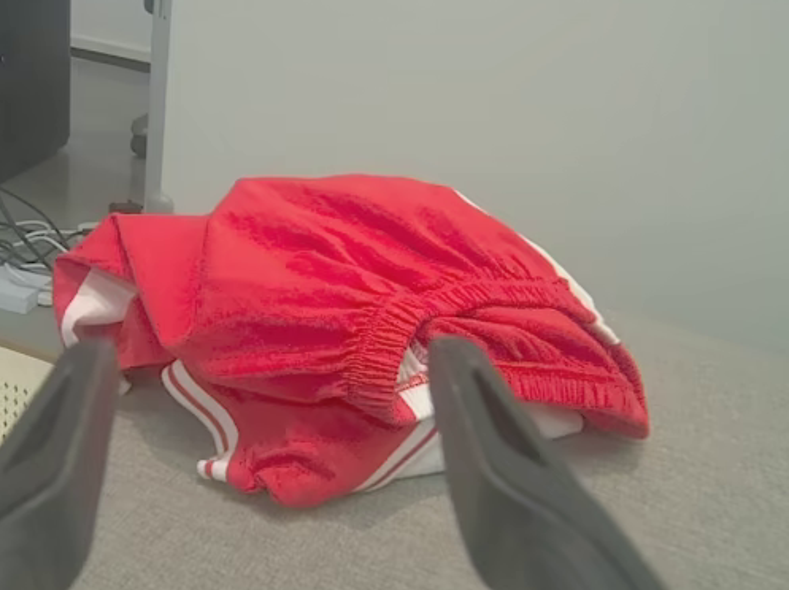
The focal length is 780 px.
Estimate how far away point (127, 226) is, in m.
0.369
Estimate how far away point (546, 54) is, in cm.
76.0
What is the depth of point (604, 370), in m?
0.333
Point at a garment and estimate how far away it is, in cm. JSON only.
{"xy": [350, 324], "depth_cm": 29.3}
